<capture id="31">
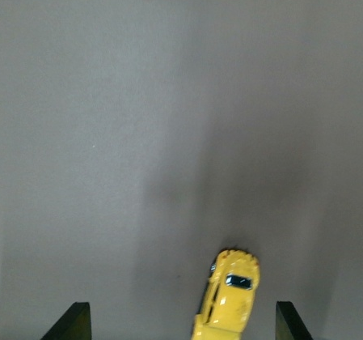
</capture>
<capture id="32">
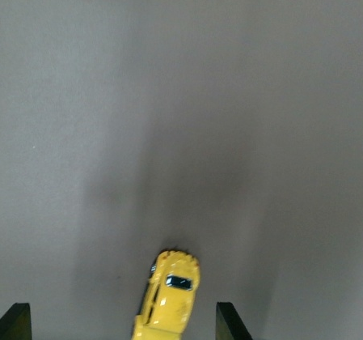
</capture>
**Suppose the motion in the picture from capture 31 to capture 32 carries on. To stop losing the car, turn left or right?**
left

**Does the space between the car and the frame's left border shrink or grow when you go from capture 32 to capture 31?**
grow

